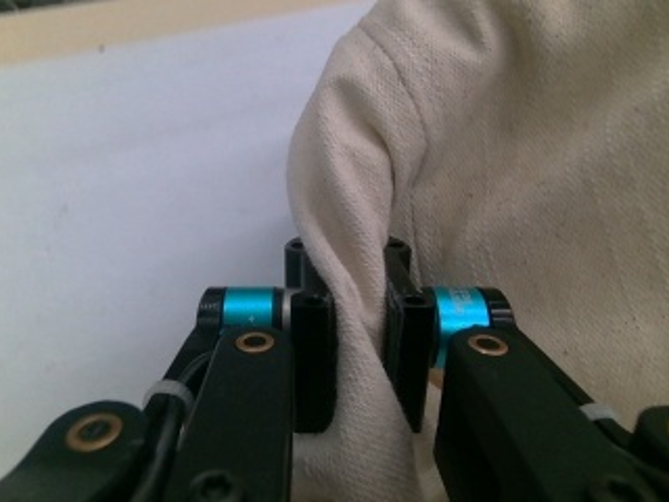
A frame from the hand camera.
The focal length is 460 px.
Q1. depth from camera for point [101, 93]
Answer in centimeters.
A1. 19.3

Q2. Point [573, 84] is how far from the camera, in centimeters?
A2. 9.5

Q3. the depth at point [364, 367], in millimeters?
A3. 81

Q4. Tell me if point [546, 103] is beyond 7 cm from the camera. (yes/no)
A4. yes

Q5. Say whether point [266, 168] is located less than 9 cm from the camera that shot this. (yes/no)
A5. no

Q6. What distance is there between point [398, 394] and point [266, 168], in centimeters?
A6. 12.5

